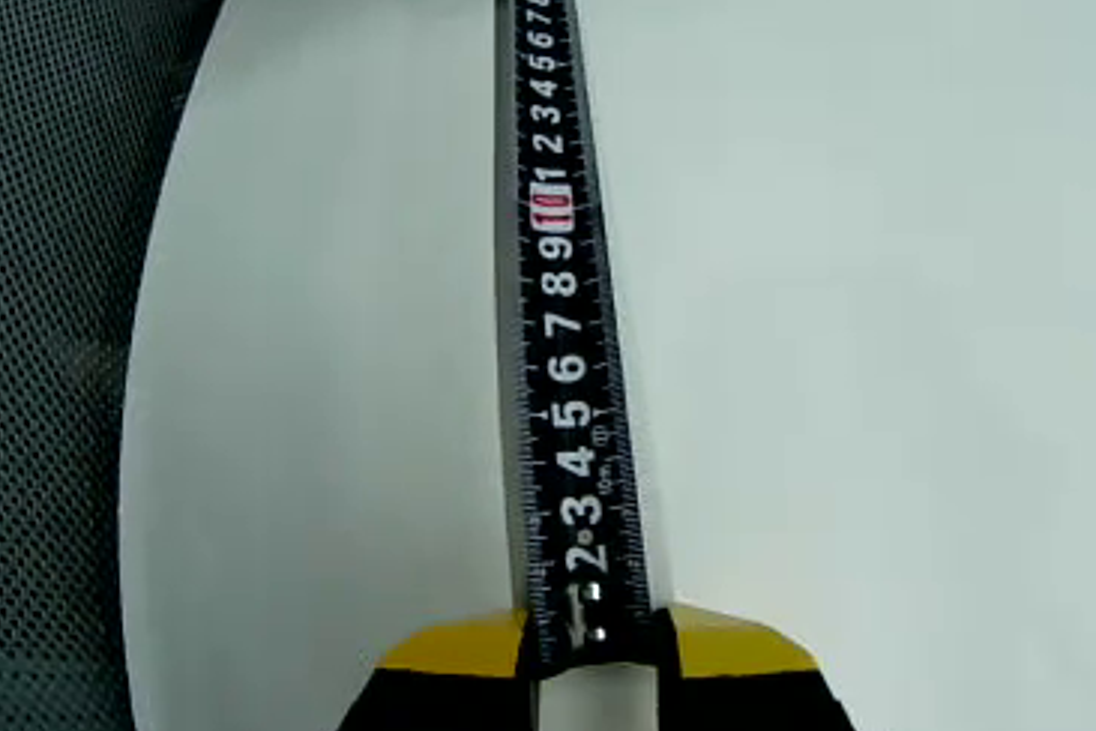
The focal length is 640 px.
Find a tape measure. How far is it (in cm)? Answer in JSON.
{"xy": [570, 453], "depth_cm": 12.6}
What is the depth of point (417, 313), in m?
0.15
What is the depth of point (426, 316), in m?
0.15
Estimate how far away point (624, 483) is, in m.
0.13
